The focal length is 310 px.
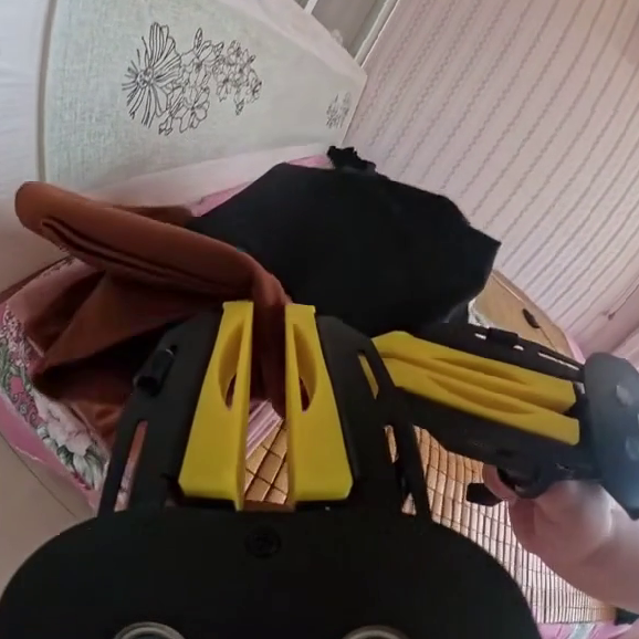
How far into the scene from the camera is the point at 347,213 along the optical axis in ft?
1.07

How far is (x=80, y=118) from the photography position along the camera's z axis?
10.87 inches

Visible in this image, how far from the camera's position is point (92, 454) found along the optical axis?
0.912ft

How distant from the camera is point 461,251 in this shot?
0.994ft

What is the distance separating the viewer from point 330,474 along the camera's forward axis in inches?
2.63

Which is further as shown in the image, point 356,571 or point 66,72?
point 66,72

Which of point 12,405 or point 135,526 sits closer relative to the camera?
point 135,526

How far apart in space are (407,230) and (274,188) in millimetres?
166

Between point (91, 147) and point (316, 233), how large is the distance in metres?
0.36

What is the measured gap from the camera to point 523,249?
1894 mm

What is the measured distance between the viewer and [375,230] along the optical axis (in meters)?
0.31

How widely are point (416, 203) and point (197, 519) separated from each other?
352 millimetres

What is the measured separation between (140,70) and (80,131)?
13.4cm

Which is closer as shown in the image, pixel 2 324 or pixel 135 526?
pixel 135 526

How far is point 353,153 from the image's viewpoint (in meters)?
1.50

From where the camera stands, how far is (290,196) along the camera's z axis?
34.4 cm

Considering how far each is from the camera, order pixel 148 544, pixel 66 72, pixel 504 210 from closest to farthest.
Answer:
pixel 148 544
pixel 66 72
pixel 504 210

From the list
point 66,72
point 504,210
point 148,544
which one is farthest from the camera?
point 504,210

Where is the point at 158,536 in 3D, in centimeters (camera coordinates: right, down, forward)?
(-2.8, 4.1, 4.5)

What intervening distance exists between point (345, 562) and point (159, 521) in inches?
1.39

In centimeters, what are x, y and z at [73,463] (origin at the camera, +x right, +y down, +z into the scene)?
(-28.6, 18.2, 27.4)

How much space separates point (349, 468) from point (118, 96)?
0.52 metres

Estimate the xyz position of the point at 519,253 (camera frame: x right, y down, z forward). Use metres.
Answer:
(1.406, -0.426, 1.917)
